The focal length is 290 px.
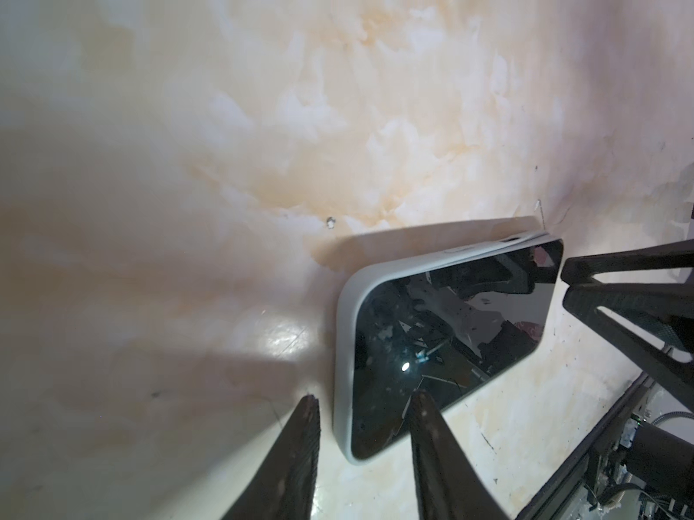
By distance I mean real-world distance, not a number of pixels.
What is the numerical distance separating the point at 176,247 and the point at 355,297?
52 mm

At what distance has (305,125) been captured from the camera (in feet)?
0.289

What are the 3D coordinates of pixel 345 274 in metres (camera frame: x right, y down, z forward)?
(0.000, 0.004, 0.106)

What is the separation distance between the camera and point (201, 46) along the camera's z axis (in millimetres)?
71

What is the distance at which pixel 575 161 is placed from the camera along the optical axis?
18.7 cm

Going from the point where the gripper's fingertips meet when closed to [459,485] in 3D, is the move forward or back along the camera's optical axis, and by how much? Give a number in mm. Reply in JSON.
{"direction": "back", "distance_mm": 36}

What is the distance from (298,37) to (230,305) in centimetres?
7.5

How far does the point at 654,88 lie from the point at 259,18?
0.372 metres

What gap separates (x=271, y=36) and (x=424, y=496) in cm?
12.5

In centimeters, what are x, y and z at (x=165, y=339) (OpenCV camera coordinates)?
(-4.7, 1.9, 8.0)

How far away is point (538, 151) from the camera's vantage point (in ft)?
0.526

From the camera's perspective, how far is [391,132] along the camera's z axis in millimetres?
105

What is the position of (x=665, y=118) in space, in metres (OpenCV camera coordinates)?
(0.340, -0.141, 0.284)

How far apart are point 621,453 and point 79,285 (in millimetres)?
518

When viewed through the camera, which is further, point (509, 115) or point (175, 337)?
point (509, 115)

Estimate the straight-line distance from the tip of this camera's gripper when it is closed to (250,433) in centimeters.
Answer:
3.6

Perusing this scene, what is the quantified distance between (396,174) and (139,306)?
0.088m

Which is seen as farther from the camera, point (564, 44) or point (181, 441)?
point (564, 44)

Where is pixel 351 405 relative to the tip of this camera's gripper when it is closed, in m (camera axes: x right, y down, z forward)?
(-0.003, 0.000, 0.008)

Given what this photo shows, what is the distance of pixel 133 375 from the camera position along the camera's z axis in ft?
0.256

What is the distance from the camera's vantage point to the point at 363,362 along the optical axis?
0.101 m

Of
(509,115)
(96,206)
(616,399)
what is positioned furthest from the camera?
(616,399)

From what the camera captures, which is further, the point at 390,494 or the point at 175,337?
the point at 390,494

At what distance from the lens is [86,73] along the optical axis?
63mm

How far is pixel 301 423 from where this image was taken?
0.261ft

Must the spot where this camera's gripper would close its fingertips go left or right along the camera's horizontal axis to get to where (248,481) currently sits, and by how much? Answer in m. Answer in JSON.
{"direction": "left", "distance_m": 0.037}

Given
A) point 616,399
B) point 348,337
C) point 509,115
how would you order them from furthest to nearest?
1. point 616,399
2. point 509,115
3. point 348,337
